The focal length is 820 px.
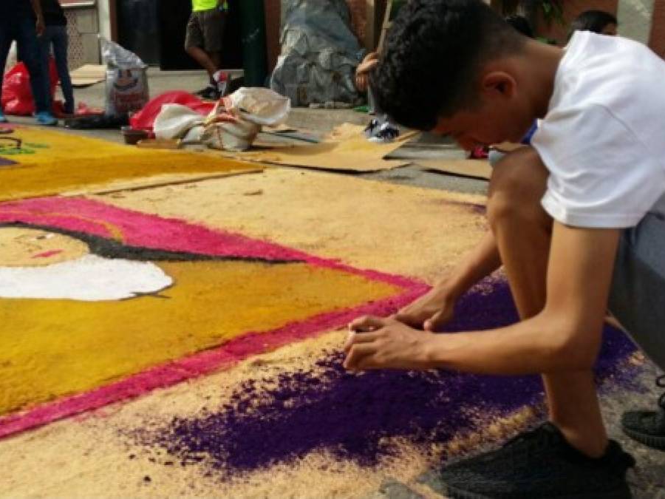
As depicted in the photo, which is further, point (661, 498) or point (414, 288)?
point (414, 288)

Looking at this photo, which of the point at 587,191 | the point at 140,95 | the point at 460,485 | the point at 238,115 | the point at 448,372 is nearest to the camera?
the point at 587,191

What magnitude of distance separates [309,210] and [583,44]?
2236 mm

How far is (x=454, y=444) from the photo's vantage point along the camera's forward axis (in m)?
1.59

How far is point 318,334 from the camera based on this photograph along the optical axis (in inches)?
82.1

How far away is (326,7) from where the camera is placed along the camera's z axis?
778 centimetres

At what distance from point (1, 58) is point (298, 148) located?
2.98 m

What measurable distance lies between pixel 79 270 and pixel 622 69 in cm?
184

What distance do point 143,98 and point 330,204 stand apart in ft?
12.3

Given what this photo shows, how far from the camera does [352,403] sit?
1.72 meters

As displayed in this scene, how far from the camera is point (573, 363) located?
1153 mm

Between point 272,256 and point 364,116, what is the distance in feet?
14.4

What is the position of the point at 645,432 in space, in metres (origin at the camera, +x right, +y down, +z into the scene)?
(0.61, 0.35, 1.62)

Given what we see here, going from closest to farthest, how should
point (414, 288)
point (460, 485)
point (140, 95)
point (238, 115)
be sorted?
point (460, 485)
point (414, 288)
point (238, 115)
point (140, 95)

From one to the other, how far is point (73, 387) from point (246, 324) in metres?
0.52

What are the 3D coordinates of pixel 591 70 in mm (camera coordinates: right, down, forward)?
(374, -258, 1198)

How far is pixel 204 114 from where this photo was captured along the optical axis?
5.71m

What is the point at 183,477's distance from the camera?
1.43 m

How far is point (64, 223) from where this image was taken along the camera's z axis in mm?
3114

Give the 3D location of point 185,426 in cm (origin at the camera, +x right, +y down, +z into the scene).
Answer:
(-29, 35, 160)

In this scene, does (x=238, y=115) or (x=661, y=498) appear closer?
(x=661, y=498)

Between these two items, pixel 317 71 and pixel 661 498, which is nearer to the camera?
pixel 661 498

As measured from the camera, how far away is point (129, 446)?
5.00 ft
